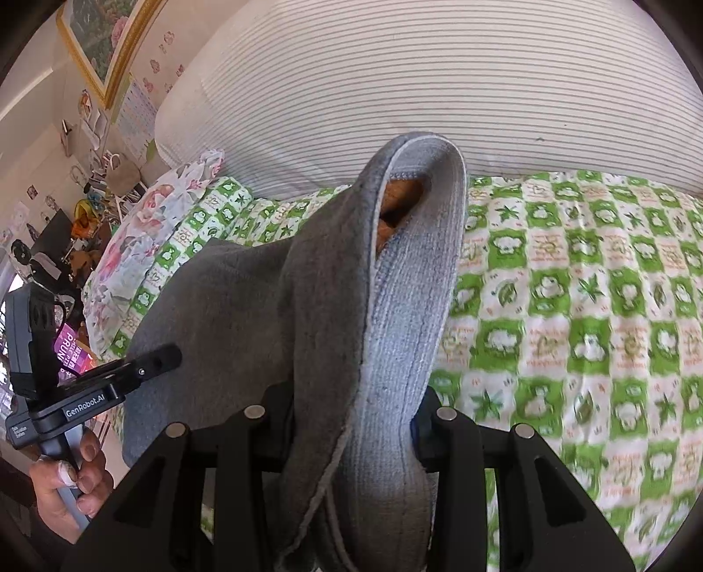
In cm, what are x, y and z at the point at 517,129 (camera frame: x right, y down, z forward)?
(22.5, -21.6, 26.3)

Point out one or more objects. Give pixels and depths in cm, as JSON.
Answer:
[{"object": "ribbed waistband", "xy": [408, 317], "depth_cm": 7.8}]

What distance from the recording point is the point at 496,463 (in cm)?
6.3

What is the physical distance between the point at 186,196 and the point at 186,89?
27.7 centimetres

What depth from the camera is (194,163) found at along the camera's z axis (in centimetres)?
42.4

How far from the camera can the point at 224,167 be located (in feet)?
1.777

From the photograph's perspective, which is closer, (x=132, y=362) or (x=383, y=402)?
(x=383, y=402)

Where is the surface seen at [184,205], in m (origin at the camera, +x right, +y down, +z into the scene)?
(-0.303, -0.156, 0.411)

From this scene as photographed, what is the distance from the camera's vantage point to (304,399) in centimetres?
8.1

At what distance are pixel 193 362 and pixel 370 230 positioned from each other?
166 mm

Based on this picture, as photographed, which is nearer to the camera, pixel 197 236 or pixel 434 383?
pixel 434 383

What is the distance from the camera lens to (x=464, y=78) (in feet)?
0.798

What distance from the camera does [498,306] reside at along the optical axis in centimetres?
19.7

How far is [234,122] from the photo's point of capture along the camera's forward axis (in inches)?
16.72

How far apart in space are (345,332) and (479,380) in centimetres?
14.8

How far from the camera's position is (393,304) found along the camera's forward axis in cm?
7.8

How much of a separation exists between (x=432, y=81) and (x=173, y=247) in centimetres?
50.1

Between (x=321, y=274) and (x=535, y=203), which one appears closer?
(x=321, y=274)
